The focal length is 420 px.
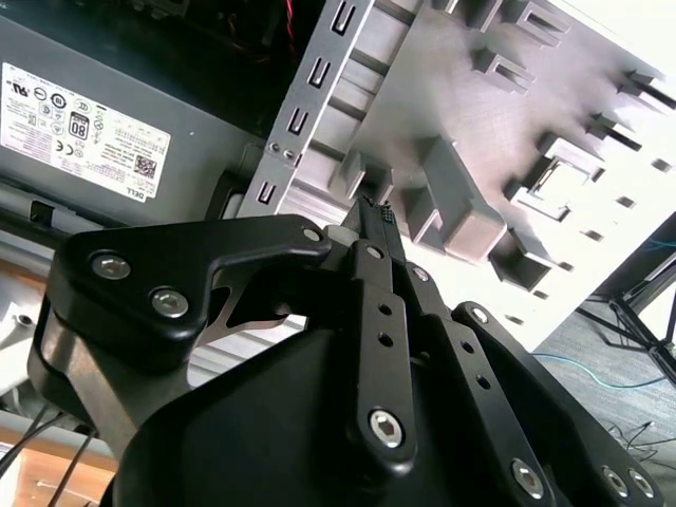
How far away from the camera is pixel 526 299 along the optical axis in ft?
1.450

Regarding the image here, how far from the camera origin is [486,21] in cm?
27.0

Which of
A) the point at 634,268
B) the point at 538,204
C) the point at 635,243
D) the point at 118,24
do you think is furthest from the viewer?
the point at 634,268

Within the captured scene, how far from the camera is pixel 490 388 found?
0.083 m

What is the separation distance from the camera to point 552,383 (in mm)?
100

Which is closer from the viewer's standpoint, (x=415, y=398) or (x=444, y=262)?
(x=415, y=398)

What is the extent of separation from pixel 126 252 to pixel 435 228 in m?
0.340

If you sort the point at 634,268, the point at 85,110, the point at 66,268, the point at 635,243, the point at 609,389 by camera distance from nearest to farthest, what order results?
the point at 66,268, the point at 85,110, the point at 635,243, the point at 634,268, the point at 609,389

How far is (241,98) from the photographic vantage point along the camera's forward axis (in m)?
0.233

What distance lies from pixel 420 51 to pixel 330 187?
13.4 cm

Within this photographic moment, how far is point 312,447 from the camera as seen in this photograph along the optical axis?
0.209 ft

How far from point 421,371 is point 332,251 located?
4.6 cm

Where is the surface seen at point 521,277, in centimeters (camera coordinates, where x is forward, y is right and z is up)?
(39.3, 17.4, -2.5)

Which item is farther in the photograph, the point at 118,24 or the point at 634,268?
the point at 634,268

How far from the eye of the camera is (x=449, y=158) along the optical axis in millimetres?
313

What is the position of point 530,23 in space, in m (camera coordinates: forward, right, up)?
(0.281, 0.132, 0.155)

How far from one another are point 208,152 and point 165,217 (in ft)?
0.153

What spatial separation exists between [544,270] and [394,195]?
0.149 metres

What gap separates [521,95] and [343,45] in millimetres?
222

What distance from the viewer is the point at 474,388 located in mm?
81

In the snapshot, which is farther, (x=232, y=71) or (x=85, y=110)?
(x=232, y=71)

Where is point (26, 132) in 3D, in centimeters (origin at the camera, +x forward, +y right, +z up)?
(20.2, -15.2, 5.8)

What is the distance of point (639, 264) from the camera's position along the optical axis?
1253mm
